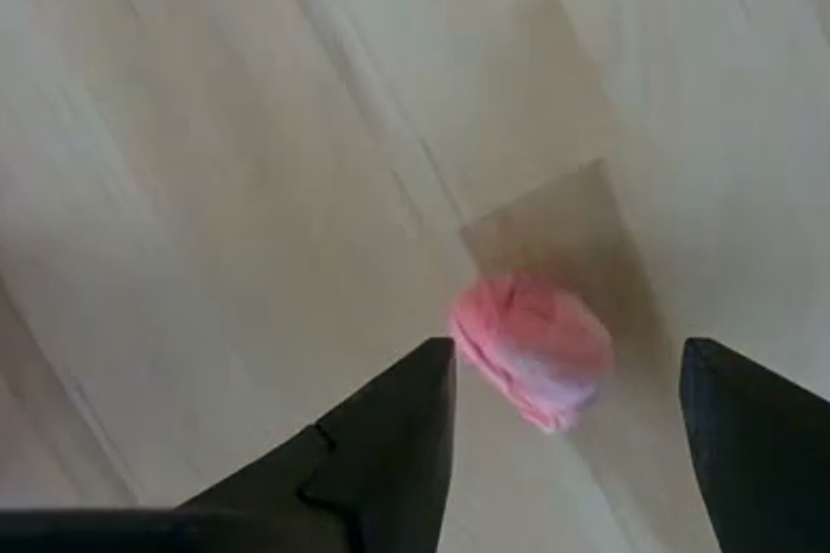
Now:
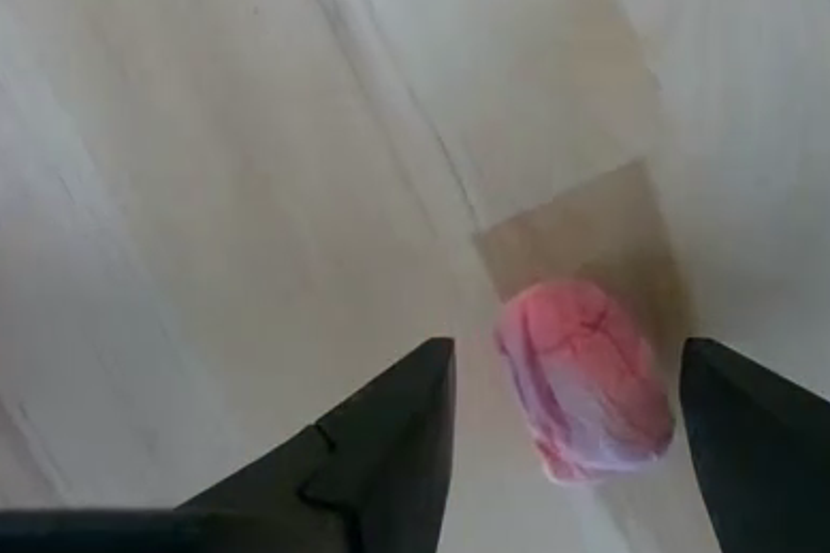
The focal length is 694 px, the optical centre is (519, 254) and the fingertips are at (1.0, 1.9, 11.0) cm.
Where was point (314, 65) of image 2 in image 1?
[316, 86]
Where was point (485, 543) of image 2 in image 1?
[480, 496]
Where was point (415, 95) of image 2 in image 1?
[403, 109]
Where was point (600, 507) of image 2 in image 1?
[578, 460]
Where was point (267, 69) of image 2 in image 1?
[277, 90]
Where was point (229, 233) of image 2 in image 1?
[250, 232]
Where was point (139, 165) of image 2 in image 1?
[171, 172]
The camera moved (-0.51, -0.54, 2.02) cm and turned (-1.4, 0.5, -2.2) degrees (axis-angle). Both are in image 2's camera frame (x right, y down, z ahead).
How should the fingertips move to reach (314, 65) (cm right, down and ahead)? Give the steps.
Match in image 1: (316, 86)
Lens distortion: small
Without the rotation = (316, 86) rotated by (1.4, -0.5, 2.2) degrees = (315, 60)
Shift in y = 60 - 65 = -5 px, too small to triangulate
Estimated depth ~ 11.1 cm
Right of the camera = (x - centre x) * depth / focal length = (314 - 519) * 11.1 / 694 = -3.3 cm
Down from the camera = (y - centre y) * depth / focal length = (65 - 254) * 11.1 / 694 = -3.0 cm
From the fingertips = (right, down, depth) - fingertips = (-3.3, -3.0, 11.1) - (1.0, 1.9, 11.0) = (-4.3, -4.9, 0.1) cm
Would the fingertips close on that exact spot? no
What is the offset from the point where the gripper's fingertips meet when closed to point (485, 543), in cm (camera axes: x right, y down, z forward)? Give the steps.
Match in image 1: (480, 496)
Lens distortion: small
Without the rotation = (480, 496) rotated by (1.4, -0.5, 2.2) degrees = (465, 476)
Shift in y = 476 - 543 = -67 px
Pixels from centre = 476 - 254 = 222 px
Depth = (focal length * move down - pixels from centre * move ahead) / shift = (694 * (-0.54) - 222 * 2.02) / (-67) = (-374.76 - 448.44) / (-67) = -823.2 / (-67) = 12.3 cm
Right of the camera = (x - centre x) * depth / focal length = (485 - 519) * 12.3 / 694 = -0.6 cm
Down from the camera = (y - centre y) * depth / focal length = (543 - 254) * 12.3 / 694 = 5.1 cm
From the fingertips = (right, down, depth) - fingertips = (-0.6, 5.1, 12.3) - (1.0, 1.9, 11.0) = (-1.6, 3.2, 1.3) cm
Would the fingertips close on that exact spot? no
